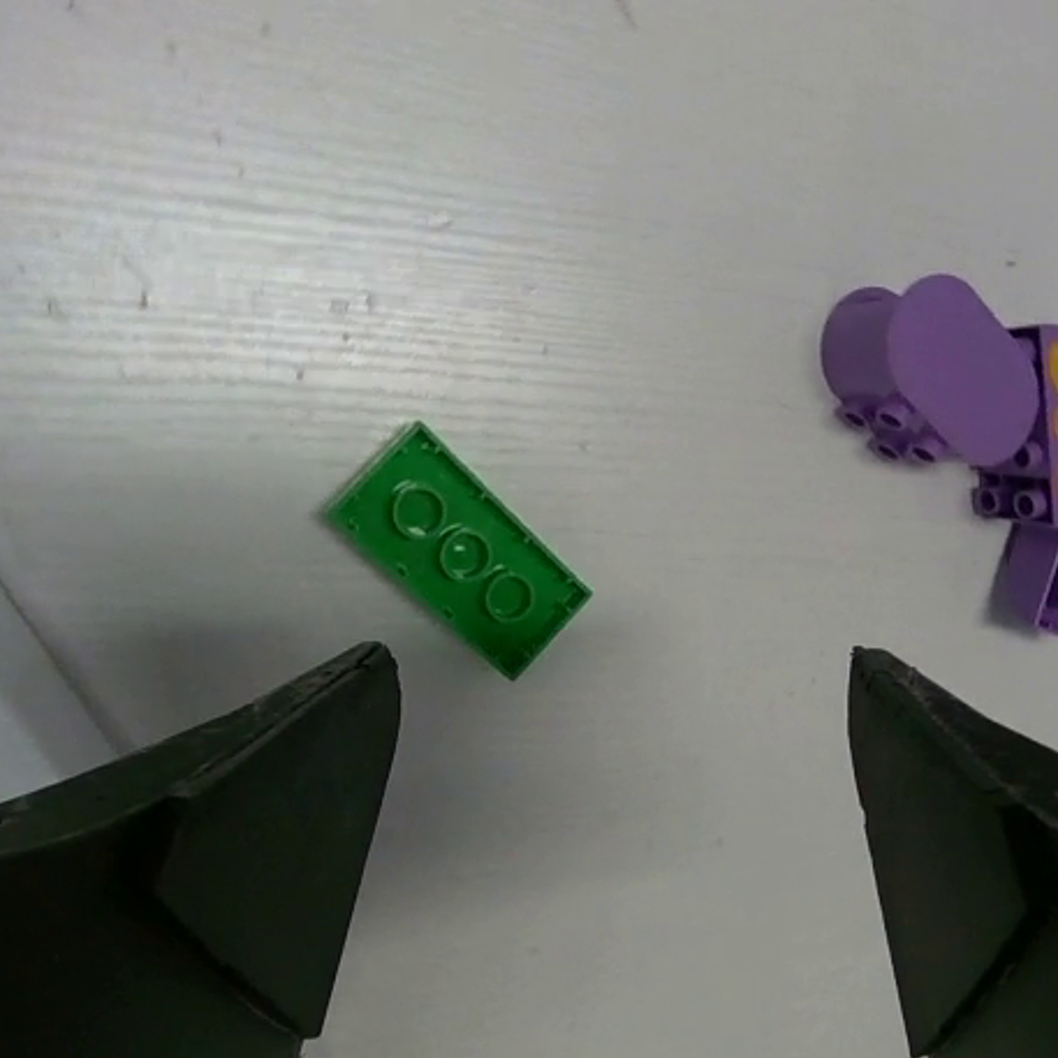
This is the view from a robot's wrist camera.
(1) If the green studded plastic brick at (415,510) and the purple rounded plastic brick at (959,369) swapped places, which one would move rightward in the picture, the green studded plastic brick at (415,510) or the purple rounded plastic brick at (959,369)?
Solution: the green studded plastic brick
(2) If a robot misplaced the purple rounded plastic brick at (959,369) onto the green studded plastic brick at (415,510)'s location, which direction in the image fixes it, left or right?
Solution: right
